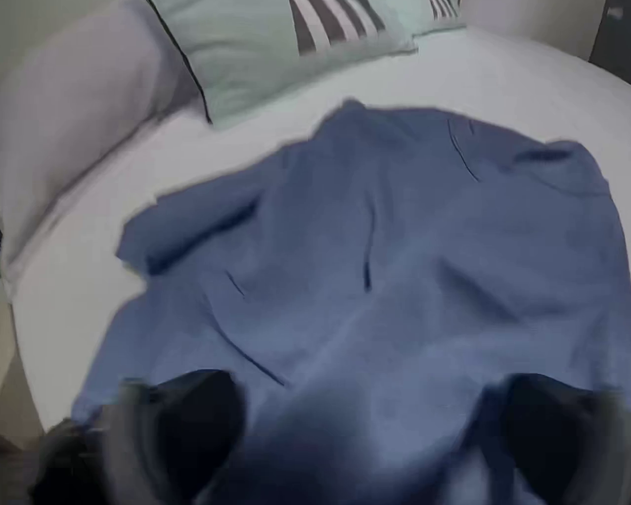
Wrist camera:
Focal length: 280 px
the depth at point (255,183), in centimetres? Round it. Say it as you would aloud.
Eighteen centimetres
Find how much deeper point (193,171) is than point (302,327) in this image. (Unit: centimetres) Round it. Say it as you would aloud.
Ten centimetres
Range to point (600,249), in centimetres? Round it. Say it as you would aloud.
Thirteen centimetres
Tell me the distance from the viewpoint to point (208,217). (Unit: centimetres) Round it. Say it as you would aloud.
Sixteen centimetres
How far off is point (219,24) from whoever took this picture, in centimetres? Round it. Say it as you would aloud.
Twenty-five centimetres
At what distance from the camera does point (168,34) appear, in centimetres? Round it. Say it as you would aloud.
Twenty-four centimetres
